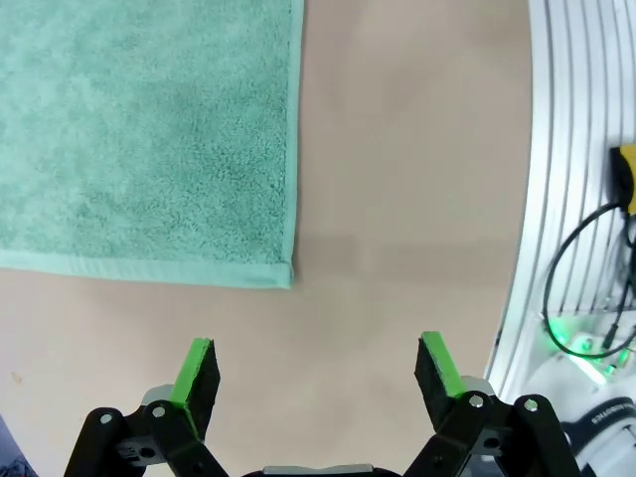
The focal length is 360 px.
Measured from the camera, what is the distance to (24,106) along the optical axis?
214 millimetres

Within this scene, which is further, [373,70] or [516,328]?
[516,328]

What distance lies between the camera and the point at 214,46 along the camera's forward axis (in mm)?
201

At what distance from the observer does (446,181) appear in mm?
219

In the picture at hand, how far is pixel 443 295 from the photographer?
0.790 ft

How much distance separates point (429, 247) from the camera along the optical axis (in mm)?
232

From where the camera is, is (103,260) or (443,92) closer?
(443,92)

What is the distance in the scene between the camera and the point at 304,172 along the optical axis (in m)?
0.22

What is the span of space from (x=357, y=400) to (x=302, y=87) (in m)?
0.23

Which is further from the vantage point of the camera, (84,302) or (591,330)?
(591,330)

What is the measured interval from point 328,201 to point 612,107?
39.2cm

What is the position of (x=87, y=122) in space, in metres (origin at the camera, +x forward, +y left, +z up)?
(0.218, 0.169, 0.090)

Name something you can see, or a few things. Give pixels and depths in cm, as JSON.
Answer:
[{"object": "flat mint-green terry-cloth towel", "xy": [140, 130], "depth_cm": 21.9}]

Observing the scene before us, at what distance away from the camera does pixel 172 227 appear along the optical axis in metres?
0.24

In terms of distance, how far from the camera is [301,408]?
0.28m

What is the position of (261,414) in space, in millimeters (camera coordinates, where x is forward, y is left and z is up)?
(280, 47, -144)

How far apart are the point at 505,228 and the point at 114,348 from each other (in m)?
0.33

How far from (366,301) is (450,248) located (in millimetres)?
68
